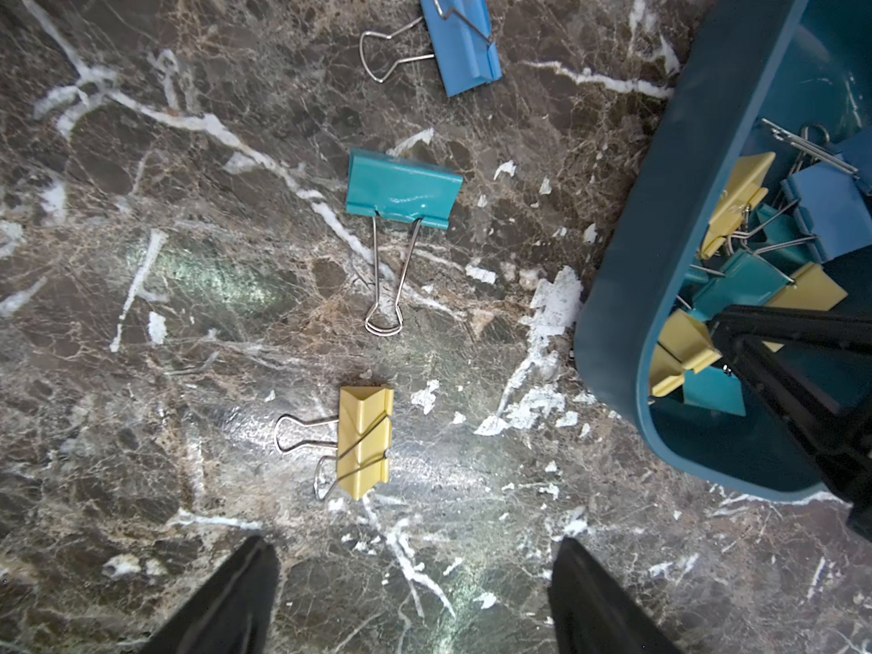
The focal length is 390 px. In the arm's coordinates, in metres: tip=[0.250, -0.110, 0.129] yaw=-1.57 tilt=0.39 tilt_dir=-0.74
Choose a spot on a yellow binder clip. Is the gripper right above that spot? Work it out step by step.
Yellow binder clip: pixel (363, 419)
Spot straight below the gripper: (356, 410)
Gap right in the image ≈ 0.003 m
Gap up in the image ≈ -0.004 m
Image right, in the arm's axes = (cos(yaw), sin(yaw)) = (cos(-1.57), sin(-1.57)) = (0.001, -1.000)
Image up, in the arm's axes = (-sin(yaw), cos(yaw)) = (1.000, 0.001)
Move = gap right · image right + gap up · image up = 0.003 · (0.001, -1.000) + (-0.004) · (1.000, 0.001) = (-0.004, -0.003) m
Target = tip + move = (0.250, -0.110) + (-0.004, -0.003) = (0.246, -0.113) m
Distance to move = √((-0.004)² + (-0.003)²) = 0.005 m
Lined up (within 0.02 m)? 0.005 < 0.02, so yes
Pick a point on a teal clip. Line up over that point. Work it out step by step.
Teal clip: pixel (398, 189)
Spot straight below the gripper: (356, 410)
Gap right in the image ≈ 0.022 m
Gap up in the image ≈ 0.096 m
Image right, in the arm's axes = (cos(yaw), sin(yaw)) = (cos(-1.57), sin(-1.57)) = (0.001, -1.000)
Image up, in the arm's axes = (-sin(yaw), cos(yaw)) = (1.000, 0.001)
Move = gap right · image right + gap up · image up = 0.022 · (0.001, -1.000) + 0.096 · (1.000, 0.001) = (0.096, -0.022) m
Target = tip + move = (0.250, -0.110) + (0.096, -0.022) = (0.346, -0.132) m
Distance to move = √(0.096² + (-0.022)²) = 0.098 m
Lined up to begin with (within 0.02 m)? 0.098 ≥ 0.02, so no
